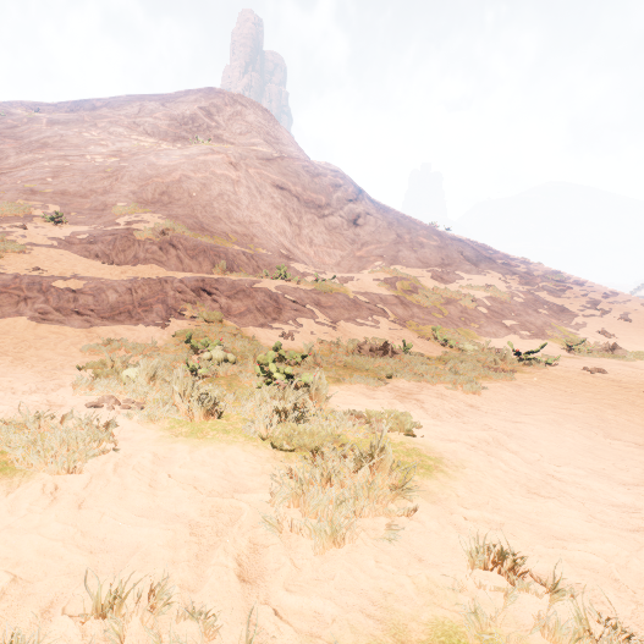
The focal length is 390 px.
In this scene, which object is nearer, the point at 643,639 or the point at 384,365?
the point at 643,639

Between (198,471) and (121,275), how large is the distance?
875cm

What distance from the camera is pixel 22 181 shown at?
54.2ft

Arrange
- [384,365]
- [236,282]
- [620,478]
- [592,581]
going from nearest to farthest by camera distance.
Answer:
[592,581], [620,478], [384,365], [236,282]

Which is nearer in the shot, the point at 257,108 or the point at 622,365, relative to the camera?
the point at 622,365

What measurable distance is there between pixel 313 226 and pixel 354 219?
328 cm

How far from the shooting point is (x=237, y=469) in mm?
2928

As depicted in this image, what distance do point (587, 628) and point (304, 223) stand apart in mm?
20640

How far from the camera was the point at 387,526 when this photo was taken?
7.59 feet

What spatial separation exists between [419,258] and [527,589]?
21261mm

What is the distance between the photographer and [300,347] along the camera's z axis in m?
9.09

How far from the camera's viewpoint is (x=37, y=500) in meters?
2.24

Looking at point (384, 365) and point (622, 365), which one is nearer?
point (384, 365)

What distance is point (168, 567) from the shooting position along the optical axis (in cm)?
180

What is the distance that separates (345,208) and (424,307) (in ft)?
36.1

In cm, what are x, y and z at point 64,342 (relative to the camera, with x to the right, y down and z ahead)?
(-488, 39, 713)

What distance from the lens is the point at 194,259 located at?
1280 centimetres

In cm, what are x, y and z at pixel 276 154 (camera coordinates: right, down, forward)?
(-277, -1008, 2344)

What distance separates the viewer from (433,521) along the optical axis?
2.42m

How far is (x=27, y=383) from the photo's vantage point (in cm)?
481

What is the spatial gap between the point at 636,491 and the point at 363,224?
2160 cm

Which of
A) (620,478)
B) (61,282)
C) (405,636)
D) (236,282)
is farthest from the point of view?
(236,282)

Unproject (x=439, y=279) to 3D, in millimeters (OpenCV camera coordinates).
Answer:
(5883, -2175, 20135)
